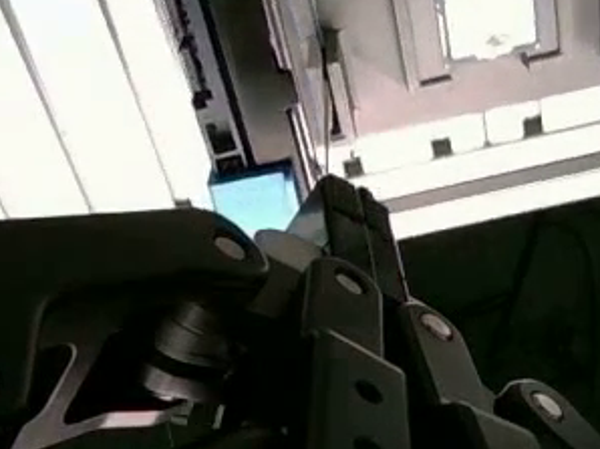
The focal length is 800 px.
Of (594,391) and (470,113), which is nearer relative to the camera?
(470,113)

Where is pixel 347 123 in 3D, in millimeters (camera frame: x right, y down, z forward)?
(18, -38, 305)

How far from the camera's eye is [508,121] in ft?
1.151

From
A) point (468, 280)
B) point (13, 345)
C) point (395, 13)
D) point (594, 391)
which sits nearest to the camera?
point (13, 345)

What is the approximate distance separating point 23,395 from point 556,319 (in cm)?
141.5

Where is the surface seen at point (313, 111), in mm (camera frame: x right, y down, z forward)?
(3, -29, 211)

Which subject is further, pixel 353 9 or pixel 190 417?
pixel 353 9

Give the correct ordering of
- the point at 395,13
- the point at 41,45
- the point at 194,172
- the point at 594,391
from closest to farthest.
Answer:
the point at 395,13 < the point at 41,45 < the point at 194,172 < the point at 594,391

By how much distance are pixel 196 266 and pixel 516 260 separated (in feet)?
4.241

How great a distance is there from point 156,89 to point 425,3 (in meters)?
0.118

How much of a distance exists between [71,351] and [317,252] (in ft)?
0.187

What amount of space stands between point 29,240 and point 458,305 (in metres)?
1.329

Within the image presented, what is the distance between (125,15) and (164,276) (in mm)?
251

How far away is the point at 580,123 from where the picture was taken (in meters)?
0.352

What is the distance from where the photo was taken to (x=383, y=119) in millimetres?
345

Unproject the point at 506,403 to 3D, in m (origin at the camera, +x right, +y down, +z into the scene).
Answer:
(0.031, 0.027, 0.120)

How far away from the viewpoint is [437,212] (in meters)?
0.371

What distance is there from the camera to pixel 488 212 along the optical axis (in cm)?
37.1

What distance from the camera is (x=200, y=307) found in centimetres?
11.0

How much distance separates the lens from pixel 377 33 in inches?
12.78

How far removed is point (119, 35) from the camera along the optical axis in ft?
1.097

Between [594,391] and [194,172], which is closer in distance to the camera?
[194,172]

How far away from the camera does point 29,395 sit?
74 millimetres
